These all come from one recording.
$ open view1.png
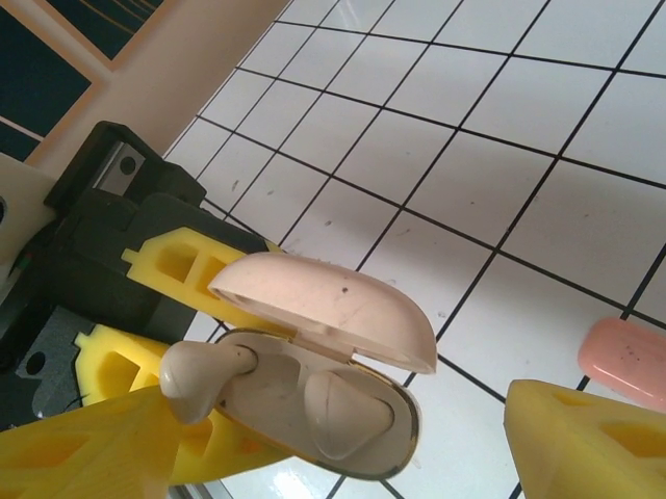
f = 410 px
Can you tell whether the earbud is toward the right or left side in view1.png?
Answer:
left
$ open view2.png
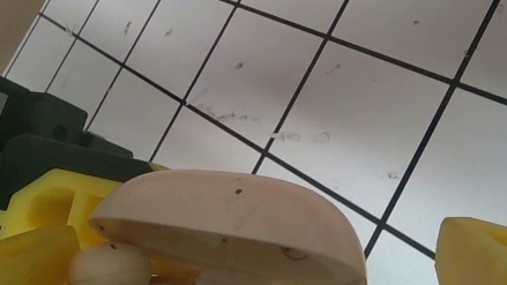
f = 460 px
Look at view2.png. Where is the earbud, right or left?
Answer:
left
